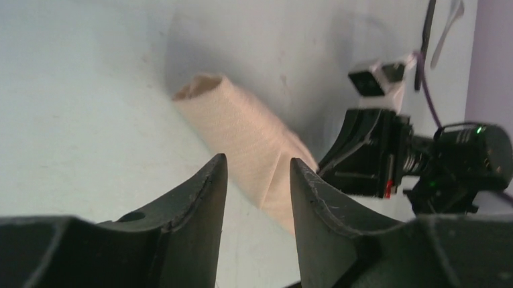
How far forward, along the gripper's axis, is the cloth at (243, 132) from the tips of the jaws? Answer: 7.1cm
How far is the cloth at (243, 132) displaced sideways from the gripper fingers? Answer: left by 1.2cm
